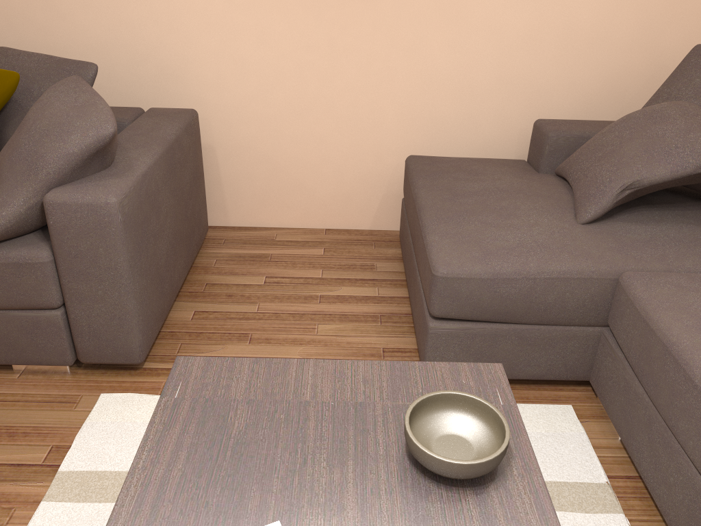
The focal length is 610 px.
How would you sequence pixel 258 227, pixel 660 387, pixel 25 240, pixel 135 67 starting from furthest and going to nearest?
pixel 258 227
pixel 135 67
pixel 25 240
pixel 660 387

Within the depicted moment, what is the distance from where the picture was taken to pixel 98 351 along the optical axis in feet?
7.58

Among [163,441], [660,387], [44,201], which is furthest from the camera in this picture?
[44,201]

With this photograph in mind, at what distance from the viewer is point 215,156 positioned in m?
3.45

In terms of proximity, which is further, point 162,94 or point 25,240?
point 162,94

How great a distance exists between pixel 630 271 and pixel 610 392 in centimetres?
44

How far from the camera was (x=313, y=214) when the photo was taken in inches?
143

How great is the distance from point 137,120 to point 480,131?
5.92ft

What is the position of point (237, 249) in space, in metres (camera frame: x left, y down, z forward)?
(0.63, -0.07, 3.38)

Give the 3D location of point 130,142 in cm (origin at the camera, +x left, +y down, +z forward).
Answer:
(93, -51, 256)

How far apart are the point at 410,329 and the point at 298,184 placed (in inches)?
48.9

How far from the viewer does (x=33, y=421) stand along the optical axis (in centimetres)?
215

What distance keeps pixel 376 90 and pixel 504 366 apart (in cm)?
170

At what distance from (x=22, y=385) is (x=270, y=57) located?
1.97m

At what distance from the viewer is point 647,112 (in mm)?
2522

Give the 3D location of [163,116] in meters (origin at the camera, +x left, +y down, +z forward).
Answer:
(0.91, -0.71, 2.95)

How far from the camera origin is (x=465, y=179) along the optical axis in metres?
2.80

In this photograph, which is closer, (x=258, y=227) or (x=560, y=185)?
(x=560, y=185)

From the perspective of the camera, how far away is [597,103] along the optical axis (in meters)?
3.31

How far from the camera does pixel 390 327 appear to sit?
8.98ft

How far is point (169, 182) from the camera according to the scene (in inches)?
103

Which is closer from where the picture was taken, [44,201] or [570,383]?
[44,201]

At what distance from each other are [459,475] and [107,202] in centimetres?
146
